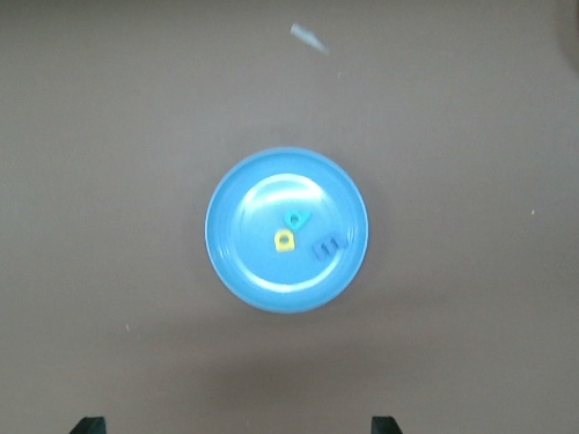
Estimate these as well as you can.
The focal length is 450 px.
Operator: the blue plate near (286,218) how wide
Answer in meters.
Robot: It's about 0.197 meters across.
